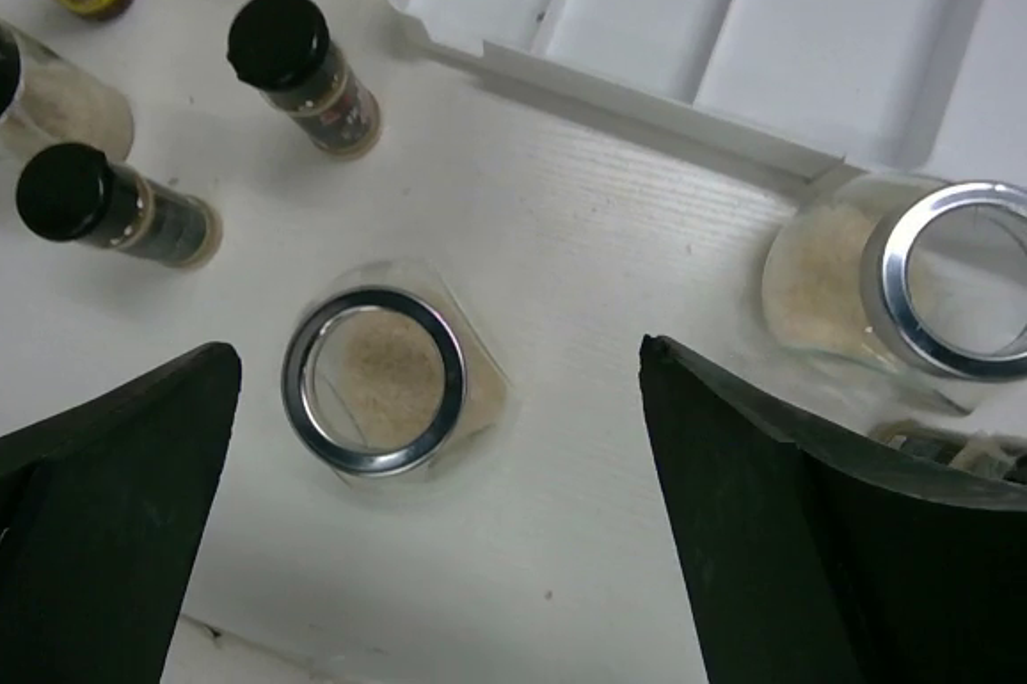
Question: Please identify which of the black-lidded jar located at column 77, row 196 and the silver-rimmed jar located at column 393, row 389 is nearest the camera.
Answer: the black-lidded jar

Question: Determine the physical width of the black-lidded jar located at column 77, row 196. (Unit: cm)
Answer: about 3.5 cm

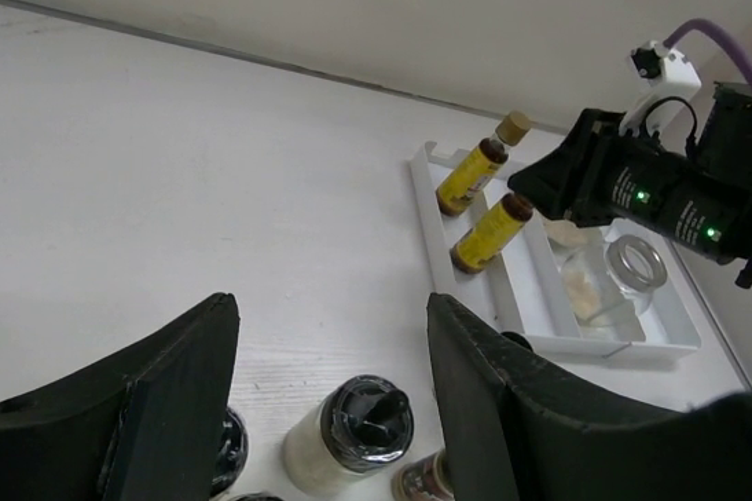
Question: Please identify which of the yellow bottle located at column 481, row 164 and the black-lidded jar located at column 356, row 432 is nearest the camera.
Answer: the black-lidded jar

